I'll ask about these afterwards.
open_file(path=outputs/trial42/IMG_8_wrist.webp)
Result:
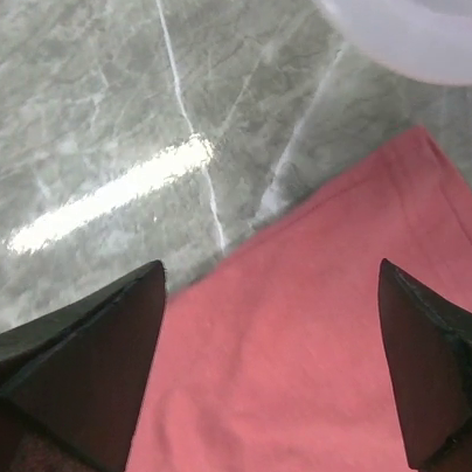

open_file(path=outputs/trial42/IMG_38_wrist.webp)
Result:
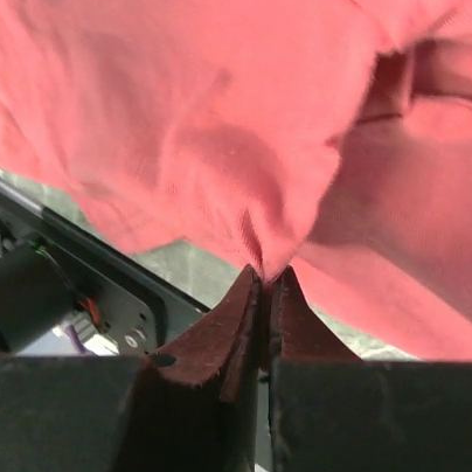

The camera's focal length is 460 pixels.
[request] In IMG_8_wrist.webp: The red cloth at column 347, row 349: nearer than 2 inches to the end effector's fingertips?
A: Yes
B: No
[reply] B
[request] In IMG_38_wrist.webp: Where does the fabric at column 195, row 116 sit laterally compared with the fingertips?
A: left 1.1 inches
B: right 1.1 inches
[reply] A
